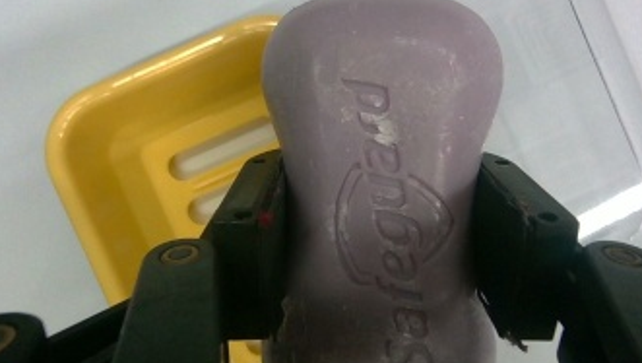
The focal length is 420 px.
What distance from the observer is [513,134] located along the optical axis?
16.0cm

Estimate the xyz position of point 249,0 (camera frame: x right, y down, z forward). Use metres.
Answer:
(-0.027, -0.069, 0.161)

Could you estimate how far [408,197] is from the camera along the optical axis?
7.3 centimetres

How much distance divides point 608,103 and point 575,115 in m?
0.014

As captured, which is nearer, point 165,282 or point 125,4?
point 165,282

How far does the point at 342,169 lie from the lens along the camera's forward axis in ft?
0.239

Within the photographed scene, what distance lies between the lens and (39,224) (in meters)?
0.168

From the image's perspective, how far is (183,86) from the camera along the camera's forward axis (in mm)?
135

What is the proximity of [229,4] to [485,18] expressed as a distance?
0.324 ft

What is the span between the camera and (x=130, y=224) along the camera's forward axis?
0.470 ft

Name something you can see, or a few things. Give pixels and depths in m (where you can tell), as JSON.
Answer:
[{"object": "clear lid", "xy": [596, 121]}, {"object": "yellow soap dish", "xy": [134, 146], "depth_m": 0.148}]

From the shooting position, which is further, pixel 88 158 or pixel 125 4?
pixel 125 4

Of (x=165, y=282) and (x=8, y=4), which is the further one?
(x=8, y=4)

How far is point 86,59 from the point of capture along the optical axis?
0.164 metres

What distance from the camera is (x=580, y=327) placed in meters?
0.067

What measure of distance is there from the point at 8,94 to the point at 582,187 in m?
0.226

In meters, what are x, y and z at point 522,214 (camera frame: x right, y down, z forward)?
(0.034, 0.006, 0.070)
